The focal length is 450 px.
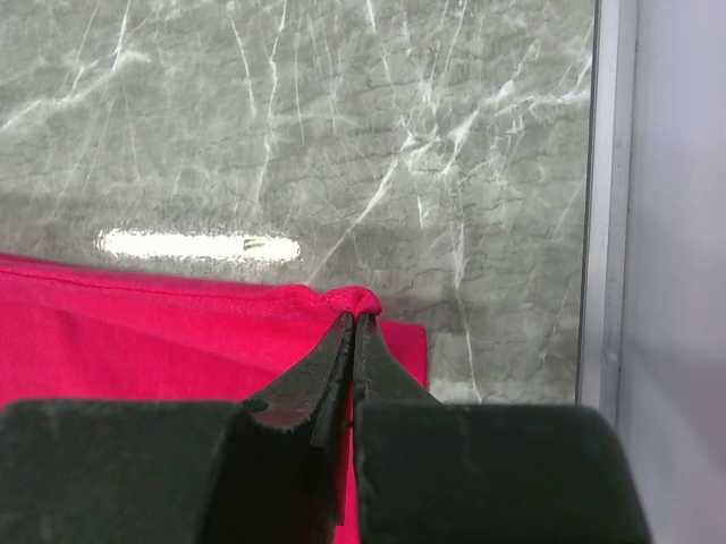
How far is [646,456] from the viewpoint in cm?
20.2

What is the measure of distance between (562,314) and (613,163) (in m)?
0.076

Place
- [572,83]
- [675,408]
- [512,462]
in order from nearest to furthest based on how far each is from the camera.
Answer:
[512,462] < [675,408] < [572,83]

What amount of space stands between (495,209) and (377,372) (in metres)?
0.147

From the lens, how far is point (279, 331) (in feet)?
0.715

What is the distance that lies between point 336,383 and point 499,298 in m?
0.145

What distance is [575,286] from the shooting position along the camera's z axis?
0.212 metres

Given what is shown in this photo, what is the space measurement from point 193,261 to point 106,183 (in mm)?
71

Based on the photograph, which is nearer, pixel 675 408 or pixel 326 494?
pixel 326 494

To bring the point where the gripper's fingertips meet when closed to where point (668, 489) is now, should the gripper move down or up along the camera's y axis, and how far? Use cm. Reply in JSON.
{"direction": "down", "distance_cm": 7.7}

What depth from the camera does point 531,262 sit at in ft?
0.707

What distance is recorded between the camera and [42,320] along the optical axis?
0.840ft

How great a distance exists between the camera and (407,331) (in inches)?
8.61

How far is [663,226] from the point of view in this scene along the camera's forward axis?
0.192m

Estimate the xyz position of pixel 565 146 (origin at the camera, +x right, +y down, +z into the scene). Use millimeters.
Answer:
(93, -59, 214)

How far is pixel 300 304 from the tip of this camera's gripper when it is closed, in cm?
6.0

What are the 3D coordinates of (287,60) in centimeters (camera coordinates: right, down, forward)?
(-4.5, -11.2, 23.7)

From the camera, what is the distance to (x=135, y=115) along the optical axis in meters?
0.250

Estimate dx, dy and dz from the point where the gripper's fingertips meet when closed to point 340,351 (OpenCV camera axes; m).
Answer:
(-0.002, 0.001, -0.041)

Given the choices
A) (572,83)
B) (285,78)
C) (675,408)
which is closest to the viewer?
(675,408)

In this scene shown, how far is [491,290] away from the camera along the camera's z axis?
21.8 cm

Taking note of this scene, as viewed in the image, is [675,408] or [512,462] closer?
[512,462]

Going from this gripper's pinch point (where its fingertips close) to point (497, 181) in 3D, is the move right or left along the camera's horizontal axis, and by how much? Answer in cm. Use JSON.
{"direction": "right", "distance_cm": 6.7}

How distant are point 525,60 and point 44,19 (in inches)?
10.84

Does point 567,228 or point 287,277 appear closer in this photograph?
point 567,228

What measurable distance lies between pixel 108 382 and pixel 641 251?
0.937 feet

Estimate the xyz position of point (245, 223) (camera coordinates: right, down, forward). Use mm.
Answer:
(-68, -24, 238)
